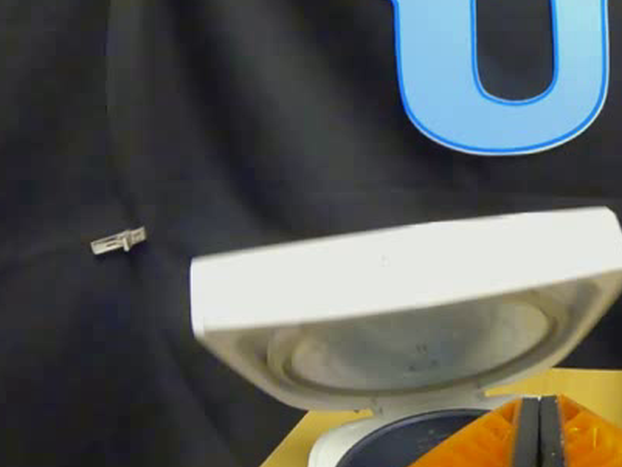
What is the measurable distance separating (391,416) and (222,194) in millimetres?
539

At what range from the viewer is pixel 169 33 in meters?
0.780

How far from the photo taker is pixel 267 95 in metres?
0.728

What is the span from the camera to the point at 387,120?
68.5 centimetres

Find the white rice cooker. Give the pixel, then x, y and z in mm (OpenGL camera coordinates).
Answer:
(357, 455), at (20, -207, -380)

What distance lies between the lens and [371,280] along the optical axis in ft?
0.685

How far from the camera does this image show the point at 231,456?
0.958 metres

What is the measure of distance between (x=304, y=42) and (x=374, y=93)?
14.6 cm

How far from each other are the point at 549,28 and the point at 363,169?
34.3cm

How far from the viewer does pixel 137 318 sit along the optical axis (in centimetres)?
87.1

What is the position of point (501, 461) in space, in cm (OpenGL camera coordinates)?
(4.2, -6.9, -11.1)

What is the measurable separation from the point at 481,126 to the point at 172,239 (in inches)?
22.81

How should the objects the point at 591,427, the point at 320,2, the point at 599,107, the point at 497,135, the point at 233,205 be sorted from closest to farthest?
the point at 591,427 → the point at 599,107 → the point at 497,135 → the point at 320,2 → the point at 233,205

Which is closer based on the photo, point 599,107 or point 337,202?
point 599,107

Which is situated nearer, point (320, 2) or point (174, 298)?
point (320, 2)

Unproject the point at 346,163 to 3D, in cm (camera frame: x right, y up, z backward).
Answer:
(5.0, 11.4, -71.9)

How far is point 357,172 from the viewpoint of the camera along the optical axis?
717 mm

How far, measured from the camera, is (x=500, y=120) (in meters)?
0.593
